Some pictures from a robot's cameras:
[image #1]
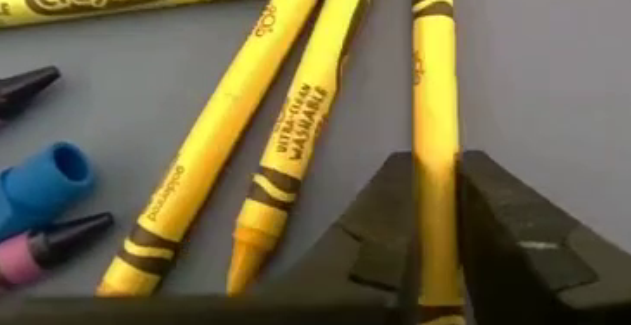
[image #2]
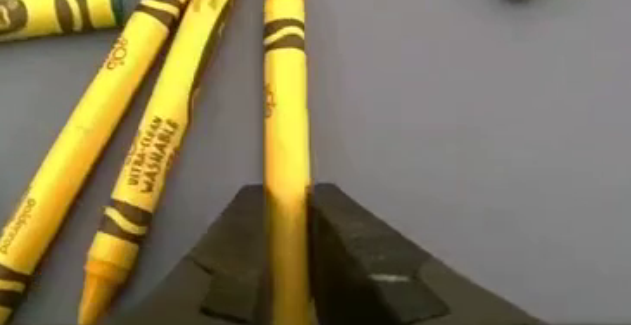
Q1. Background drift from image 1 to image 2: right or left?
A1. Left

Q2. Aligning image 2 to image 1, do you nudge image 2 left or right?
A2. Right

